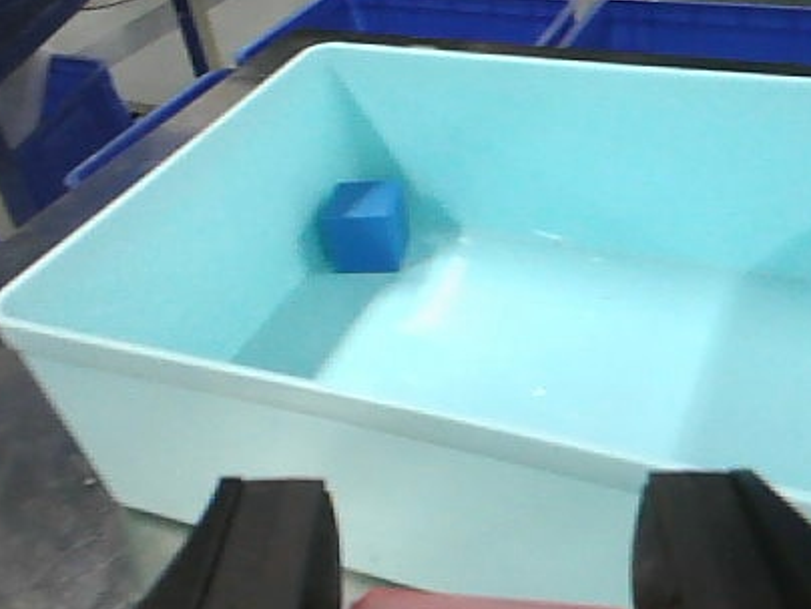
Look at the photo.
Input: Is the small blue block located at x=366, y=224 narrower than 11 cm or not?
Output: yes
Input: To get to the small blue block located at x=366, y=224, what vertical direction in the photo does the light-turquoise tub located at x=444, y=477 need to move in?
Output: up
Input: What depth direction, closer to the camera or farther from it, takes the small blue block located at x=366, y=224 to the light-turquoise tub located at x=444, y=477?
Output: closer
